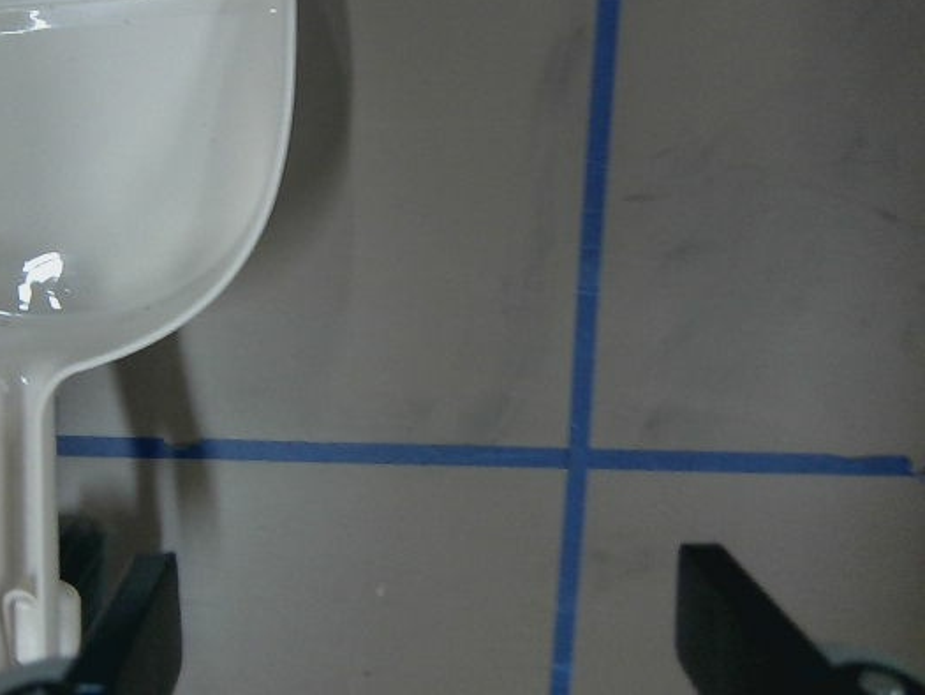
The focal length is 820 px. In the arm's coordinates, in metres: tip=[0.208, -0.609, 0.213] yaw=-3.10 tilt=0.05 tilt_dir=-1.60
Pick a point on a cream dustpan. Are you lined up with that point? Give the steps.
Cream dustpan: at (41, 152)
Where the gripper would land: (394, 377)
Offset right in the image ~ -0.153 m
Offset up in the image ~ 0.103 m
Image right, in the arm's axes = (cos(yaw), sin(yaw)) = (cos(-3.10), sin(-3.10)) = (-0.999, -0.042)
Image up, in the arm's axes = (-sin(yaw), cos(yaw)) = (0.042, -0.999)
Move = offset right * image right + offset up * image up = -0.153 * (-0.999, -0.042) + 0.103 * (0.042, -0.999) = (0.157, -0.096) m
New position = tip + move = (0.208, -0.609) + (0.157, -0.096) = (0.365, -0.705) m
Distance to move = sqrt(0.157**2 + (-0.096)**2) = 0.184 m
Lined up (within 0.02 m)? 0.184 >= 0.02, so no
